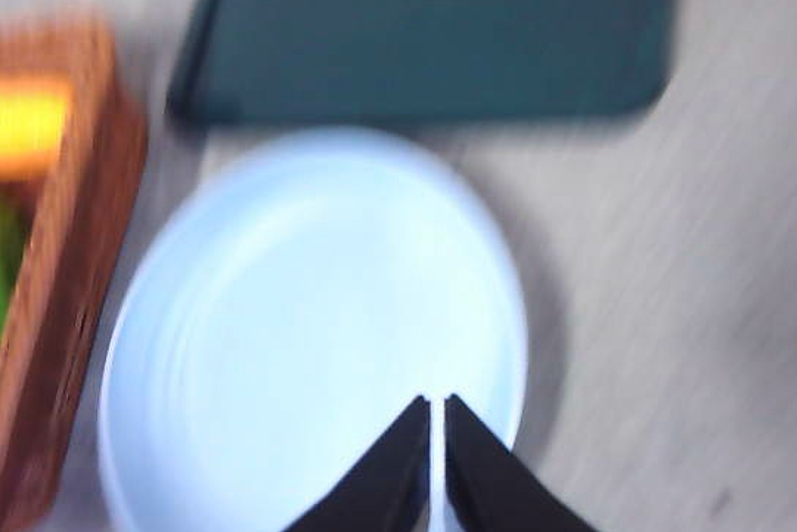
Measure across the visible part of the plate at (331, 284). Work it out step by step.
Actual size ≈ 19.4 cm
Edge pixels: (99, 432), (502, 239)
Size in pixels = sqrt((502 - 99)^2 + (432 - 239)^2) = 447 px
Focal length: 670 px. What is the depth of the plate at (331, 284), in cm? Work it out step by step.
Distance from the camera = focal length * actual size / size in pixels = 670 * 19.4 / 447 = 29.1 cm
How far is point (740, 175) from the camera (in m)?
0.239
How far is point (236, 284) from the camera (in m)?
0.322
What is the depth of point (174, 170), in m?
0.362
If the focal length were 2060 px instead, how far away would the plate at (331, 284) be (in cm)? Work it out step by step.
Distance from the camera = focal length * actual size / size in pixels = 2060 * 19.4 / 447 = 89.4 cm
